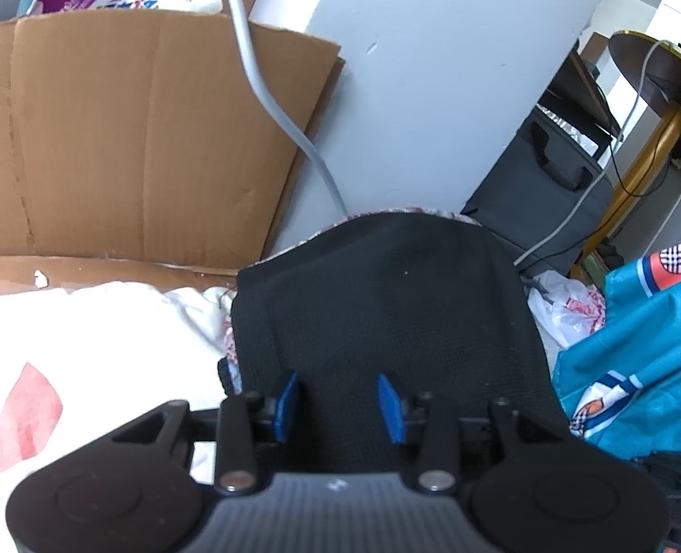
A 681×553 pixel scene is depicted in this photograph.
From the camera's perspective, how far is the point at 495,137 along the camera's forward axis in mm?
282

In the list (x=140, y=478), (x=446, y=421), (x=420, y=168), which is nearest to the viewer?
(x=140, y=478)

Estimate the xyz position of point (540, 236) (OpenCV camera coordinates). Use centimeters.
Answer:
(39.3, -8.5, 57.9)

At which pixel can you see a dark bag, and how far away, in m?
[546, 183], 0.519 m

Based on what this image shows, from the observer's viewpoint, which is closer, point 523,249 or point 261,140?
point 261,140

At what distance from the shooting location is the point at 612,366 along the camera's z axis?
0.246 m

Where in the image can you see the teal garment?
(638, 367)

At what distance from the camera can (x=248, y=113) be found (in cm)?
19.4

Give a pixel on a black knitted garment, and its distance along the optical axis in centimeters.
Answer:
(386, 316), 17.9 centimeters

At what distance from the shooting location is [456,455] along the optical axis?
62mm

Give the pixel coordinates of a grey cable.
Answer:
(280, 118)

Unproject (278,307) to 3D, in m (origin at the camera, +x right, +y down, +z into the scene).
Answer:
(-0.033, 0.017, 0.178)

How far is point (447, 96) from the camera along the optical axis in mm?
238

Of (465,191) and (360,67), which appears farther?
(465,191)

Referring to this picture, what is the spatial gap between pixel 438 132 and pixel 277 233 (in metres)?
0.164

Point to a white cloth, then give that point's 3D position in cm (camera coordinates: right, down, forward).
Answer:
(88, 339), at (-17.5, 4.0, 18.4)

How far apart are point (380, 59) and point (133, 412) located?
288mm

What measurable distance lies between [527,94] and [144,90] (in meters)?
0.314

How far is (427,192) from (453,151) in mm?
48

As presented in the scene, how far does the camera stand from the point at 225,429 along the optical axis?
0.077 m

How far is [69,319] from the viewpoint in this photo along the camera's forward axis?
18.6 cm

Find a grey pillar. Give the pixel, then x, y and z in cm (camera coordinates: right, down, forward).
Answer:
[432, 91], at (7.2, -14.7, 23.1)

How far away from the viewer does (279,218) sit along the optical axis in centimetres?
27.8
